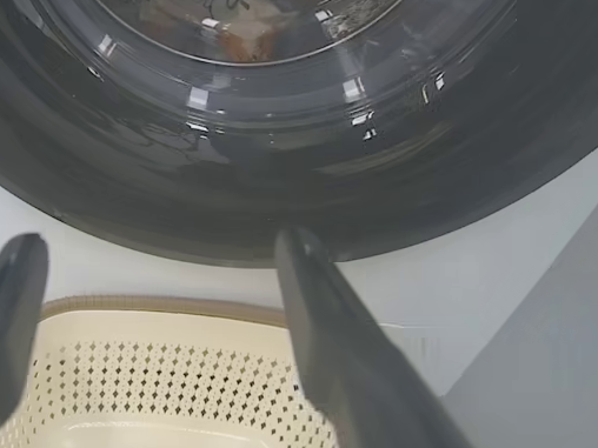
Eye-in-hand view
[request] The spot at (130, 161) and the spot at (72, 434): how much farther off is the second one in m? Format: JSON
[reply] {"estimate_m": 0.152}
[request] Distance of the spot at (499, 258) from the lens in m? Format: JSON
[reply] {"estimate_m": 0.491}
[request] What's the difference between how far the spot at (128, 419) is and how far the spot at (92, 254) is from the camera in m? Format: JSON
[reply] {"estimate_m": 0.089}
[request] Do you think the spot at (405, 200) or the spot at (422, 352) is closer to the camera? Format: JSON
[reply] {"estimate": "spot at (405, 200)"}
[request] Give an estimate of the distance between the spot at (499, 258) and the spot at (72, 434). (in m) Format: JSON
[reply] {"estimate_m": 0.382}
